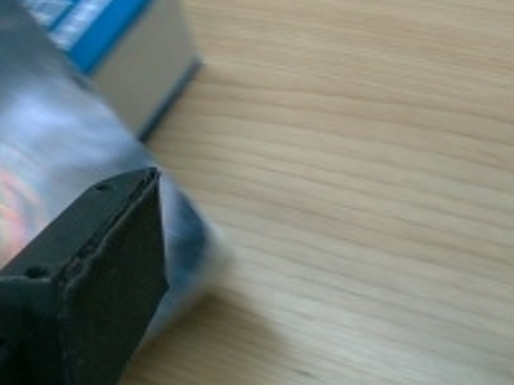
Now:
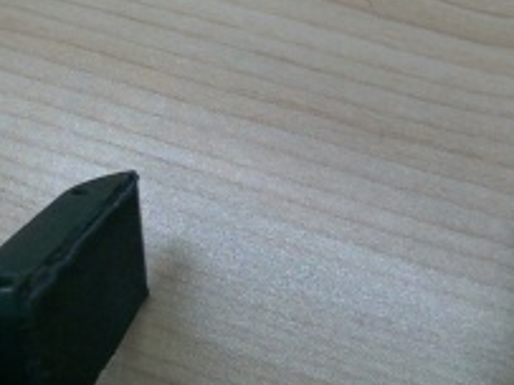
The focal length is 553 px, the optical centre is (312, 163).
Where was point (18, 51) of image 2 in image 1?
[234, 209]
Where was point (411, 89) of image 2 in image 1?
out of view
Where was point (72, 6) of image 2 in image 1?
[269, 172]
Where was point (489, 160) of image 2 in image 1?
out of view
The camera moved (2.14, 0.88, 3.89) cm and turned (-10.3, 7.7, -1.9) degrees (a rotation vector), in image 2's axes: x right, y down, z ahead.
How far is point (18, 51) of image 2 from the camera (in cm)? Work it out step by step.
In image 1: (234, 209)
Lens distortion: small
Corrected for the turn = (234, 209) rotated by (10.3, -7.7, 1.9) degrees = (156, 105)
Parallax in x = 156 - 18 = 138 px
Pixels from centre = 156 - 312 = -156 px
Depth = (focal length × move right - pixels from centre × move ahead) / parallax = (553 × 2.14 - (-156) × 3.89) / 138 = (1183.42 - (-606.84)) / 138 = 1790.26 / 138 = 13.0 cm
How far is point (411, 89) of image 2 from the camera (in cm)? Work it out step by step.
In image 1: out of view, so can't triangulate
Depth by eye ≈ 12.0 cm
